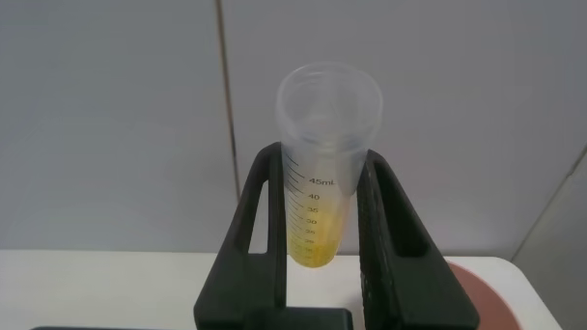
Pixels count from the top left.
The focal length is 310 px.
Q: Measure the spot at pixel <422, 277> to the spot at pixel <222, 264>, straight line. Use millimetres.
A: roughly 49mm
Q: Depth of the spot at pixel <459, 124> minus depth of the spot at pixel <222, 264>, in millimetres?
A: roughly 261mm
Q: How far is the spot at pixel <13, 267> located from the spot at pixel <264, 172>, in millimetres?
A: roughly 499mm
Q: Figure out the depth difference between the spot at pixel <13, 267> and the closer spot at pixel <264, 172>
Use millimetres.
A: roughly 303mm
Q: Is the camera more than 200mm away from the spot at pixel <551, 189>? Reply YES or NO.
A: YES
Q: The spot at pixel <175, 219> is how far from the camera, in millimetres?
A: roughly 411mm
